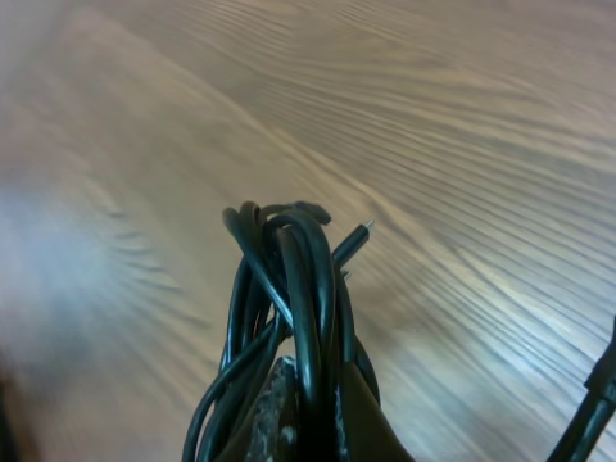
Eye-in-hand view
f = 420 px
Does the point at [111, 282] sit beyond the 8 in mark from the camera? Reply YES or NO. YES
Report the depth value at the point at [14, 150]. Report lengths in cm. 61.2
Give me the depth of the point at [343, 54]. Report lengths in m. 0.384
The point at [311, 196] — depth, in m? 0.338
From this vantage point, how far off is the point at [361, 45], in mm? 378
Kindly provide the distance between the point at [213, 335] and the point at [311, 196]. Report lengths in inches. 5.3
